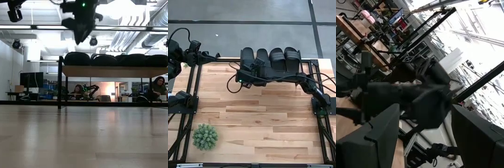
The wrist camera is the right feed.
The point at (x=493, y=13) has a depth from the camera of 353.7 centimetres.
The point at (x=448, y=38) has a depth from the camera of 540.4 centimetres.
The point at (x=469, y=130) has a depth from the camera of 7.6 centimetres.
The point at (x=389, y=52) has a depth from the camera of 202.7 centimetres.
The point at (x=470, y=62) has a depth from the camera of 511.2 centimetres.
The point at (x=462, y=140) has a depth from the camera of 8.4 centimetres.
